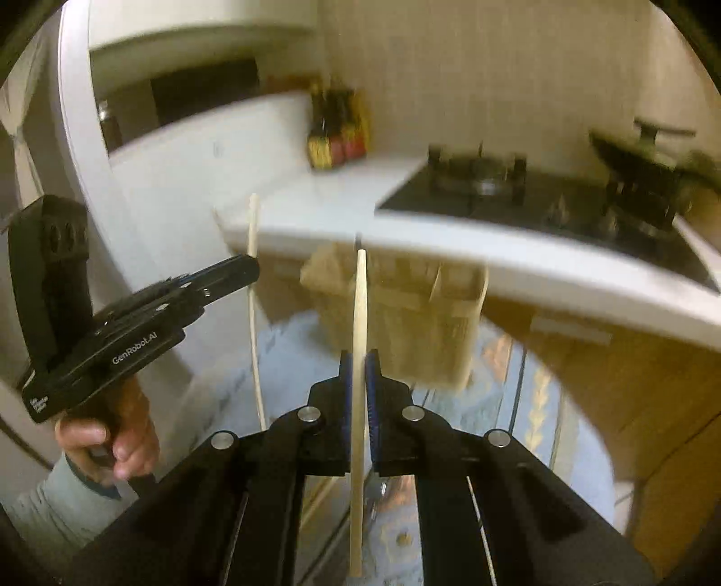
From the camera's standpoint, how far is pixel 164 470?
0.27m

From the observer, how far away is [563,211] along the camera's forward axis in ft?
1.09

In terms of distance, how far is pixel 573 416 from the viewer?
23.5 centimetres

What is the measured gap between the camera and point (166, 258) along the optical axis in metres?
0.46

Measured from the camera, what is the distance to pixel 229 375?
0.40 m

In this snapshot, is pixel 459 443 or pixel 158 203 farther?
pixel 158 203

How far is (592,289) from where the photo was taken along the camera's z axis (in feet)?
0.84

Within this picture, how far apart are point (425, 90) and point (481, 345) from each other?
761 millimetres

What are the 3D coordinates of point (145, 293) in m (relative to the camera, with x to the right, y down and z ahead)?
(-0.155, 0.000, 0.158)

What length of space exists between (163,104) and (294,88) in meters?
0.64

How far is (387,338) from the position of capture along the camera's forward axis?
28.9 centimetres

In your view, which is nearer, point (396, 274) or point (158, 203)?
point (396, 274)

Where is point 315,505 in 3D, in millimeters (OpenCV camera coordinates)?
(-47, 229, 233)

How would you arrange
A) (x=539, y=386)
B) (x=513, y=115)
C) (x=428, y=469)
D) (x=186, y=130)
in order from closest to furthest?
(x=428, y=469) < (x=539, y=386) < (x=186, y=130) < (x=513, y=115)

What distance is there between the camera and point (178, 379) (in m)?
0.53

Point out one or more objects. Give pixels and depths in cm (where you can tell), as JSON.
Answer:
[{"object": "single chopstick", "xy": [359, 307]}, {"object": "blue patterned cloth", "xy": [532, 397], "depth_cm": 27.4}]

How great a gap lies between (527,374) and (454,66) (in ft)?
2.68

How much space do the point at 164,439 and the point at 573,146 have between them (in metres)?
1.16
